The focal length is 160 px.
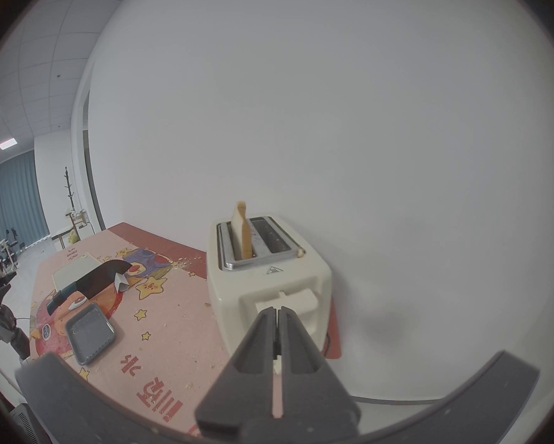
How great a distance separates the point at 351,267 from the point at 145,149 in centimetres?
73.8

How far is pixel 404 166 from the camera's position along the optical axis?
8.13 inches

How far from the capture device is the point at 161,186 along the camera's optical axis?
0.48m

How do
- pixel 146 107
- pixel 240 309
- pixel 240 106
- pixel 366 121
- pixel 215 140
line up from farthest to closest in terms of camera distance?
pixel 146 107 → pixel 215 140 → pixel 240 106 → pixel 366 121 → pixel 240 309

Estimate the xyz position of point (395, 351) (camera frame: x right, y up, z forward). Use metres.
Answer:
(0.328, -0.357, 0.309)

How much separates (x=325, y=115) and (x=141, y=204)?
765mm

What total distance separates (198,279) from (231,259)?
10.08 inches

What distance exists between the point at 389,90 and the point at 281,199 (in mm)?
267

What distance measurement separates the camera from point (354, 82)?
0.635 feet

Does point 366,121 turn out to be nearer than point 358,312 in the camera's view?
Yes

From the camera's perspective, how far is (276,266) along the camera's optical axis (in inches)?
6.27

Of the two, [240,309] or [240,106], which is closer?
[240,309]

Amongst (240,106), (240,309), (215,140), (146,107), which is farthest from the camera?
(146,107)

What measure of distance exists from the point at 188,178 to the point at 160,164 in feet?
0.52

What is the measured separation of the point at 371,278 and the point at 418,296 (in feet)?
0.38

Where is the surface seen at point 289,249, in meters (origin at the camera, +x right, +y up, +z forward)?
(0.015, -0.032, 0.189)

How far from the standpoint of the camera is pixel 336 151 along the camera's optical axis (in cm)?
24.6

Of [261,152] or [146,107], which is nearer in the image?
[261,152]

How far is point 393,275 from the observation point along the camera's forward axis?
26.5 cm

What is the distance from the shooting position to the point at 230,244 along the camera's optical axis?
0.21m

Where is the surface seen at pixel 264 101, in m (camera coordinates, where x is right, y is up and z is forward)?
(-0.023, 0.226, 0.262)

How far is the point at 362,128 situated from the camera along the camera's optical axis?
0.22 meters

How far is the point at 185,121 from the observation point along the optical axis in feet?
1.14
